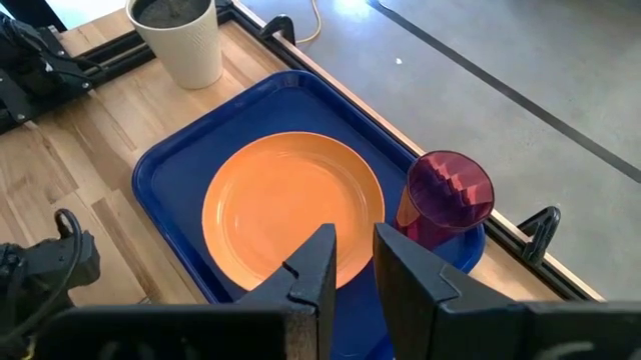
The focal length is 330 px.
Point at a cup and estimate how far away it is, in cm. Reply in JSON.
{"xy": [446, 205], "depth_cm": 32.6}
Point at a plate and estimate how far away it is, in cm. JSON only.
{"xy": [294, 184], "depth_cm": 49.7}
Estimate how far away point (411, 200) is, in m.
0.327
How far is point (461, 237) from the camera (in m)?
0.467
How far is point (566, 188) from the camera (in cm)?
155.2
